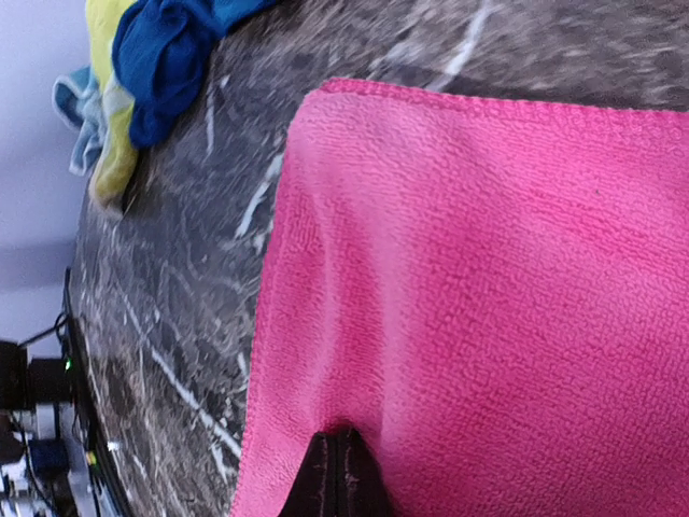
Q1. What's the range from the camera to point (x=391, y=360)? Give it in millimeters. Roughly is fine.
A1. 82 millimeters

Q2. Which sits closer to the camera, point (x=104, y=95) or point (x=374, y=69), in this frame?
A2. Point (x=374, y=69)

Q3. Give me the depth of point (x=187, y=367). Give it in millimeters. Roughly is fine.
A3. 172 millimeters

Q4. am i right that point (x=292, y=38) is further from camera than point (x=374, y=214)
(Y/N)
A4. Y

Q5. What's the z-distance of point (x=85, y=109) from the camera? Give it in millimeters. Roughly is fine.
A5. 301 millimeters

